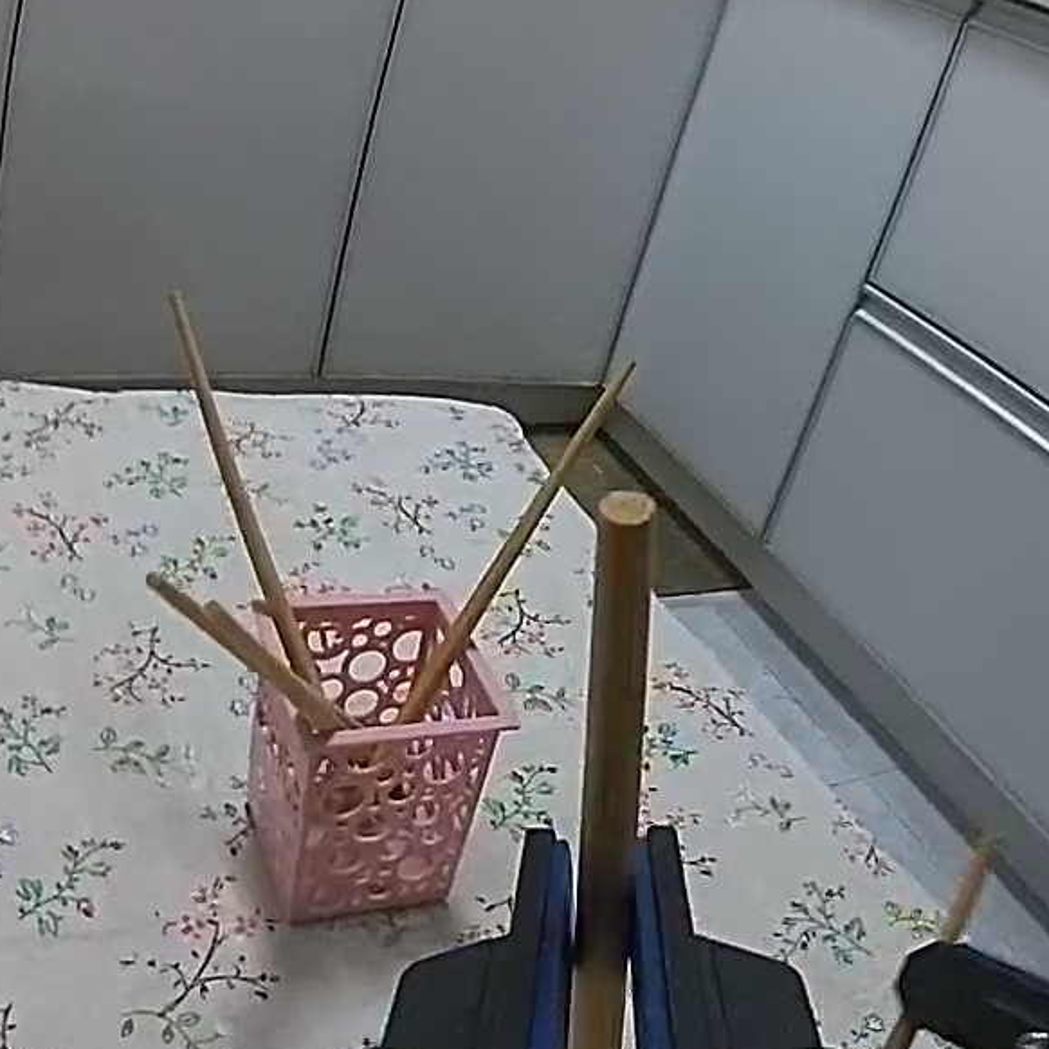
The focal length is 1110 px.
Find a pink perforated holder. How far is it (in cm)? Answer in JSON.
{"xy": [355, 815], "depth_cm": 36.7}
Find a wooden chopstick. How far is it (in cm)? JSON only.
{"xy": [456, 635], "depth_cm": 38.8}
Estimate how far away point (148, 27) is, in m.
0.920
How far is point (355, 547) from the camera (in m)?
0.595
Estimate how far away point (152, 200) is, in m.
1.035
